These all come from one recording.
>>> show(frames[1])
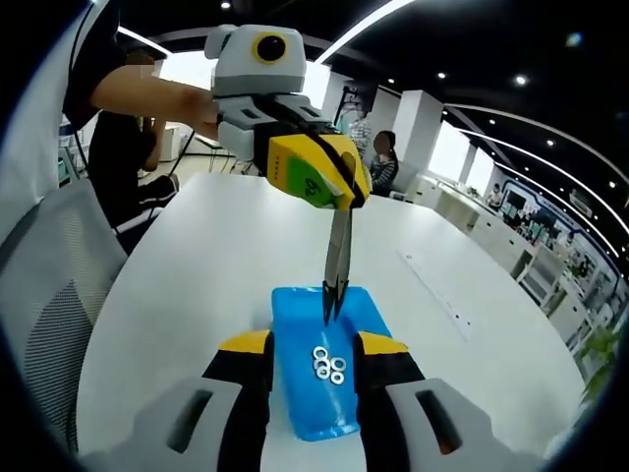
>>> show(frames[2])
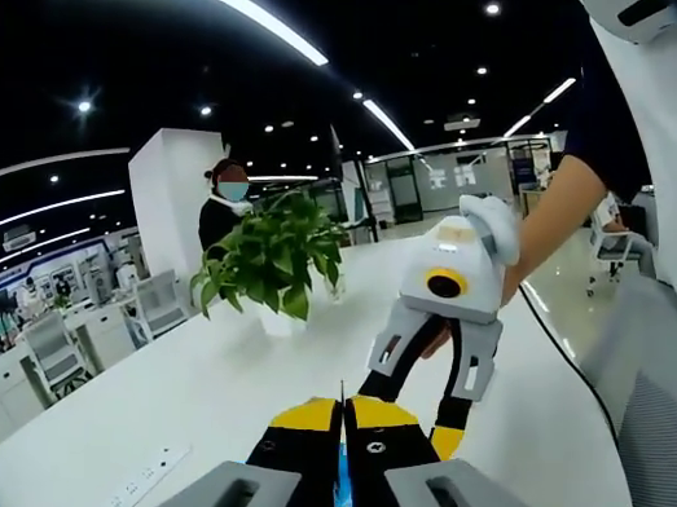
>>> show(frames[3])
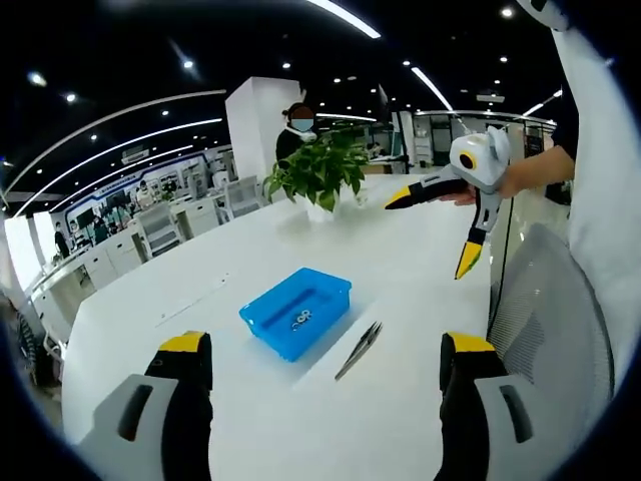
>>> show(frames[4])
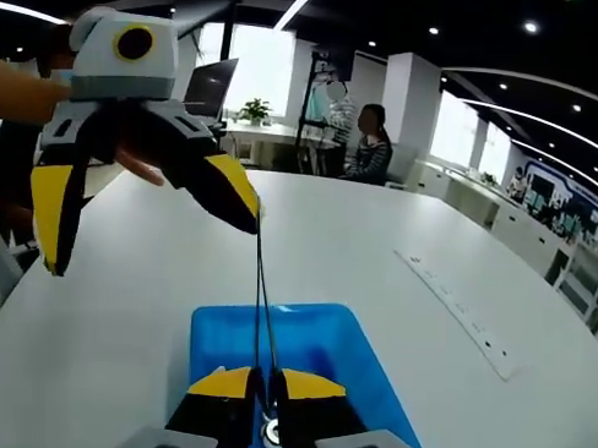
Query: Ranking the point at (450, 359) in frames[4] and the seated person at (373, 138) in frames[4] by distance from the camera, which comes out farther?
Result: The seated person at (373, 138) in frames[4].
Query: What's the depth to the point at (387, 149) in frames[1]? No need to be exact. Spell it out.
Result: One hundred ninety-four centimetres.
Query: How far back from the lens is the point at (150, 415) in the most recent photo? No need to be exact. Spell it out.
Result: Twelve centimetres.
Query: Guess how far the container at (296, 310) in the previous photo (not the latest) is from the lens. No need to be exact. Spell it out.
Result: Thirty-eight centimetres.
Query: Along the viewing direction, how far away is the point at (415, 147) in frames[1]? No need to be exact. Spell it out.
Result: Three hundred fifty-eight centimetres.
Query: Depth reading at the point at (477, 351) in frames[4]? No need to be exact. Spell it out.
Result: Twenty-three centimetres.
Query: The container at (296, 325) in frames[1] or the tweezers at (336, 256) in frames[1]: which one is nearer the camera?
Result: The tweezers.
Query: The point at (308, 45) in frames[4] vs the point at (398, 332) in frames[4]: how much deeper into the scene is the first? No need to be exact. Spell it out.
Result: Three hundred fifty-three centimetres.
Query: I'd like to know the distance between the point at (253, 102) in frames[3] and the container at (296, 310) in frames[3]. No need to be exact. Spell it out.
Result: Three hundred forty-five centimetres.
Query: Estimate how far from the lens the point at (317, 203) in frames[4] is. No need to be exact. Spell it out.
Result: Fifty-eight centimetres.
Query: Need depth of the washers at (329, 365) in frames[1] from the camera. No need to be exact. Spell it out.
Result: Twenty centimetres.
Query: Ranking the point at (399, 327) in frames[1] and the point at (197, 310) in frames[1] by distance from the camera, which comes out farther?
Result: The point at (399, 327) in frames[1].
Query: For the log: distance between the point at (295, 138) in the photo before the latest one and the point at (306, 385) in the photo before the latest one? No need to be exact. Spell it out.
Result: One hundred fifty-eight centimetres.
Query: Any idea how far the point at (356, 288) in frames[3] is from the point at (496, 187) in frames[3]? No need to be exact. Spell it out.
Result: Thirty-two centimetres.
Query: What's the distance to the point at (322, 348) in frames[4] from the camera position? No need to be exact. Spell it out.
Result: Twenty centimetres.
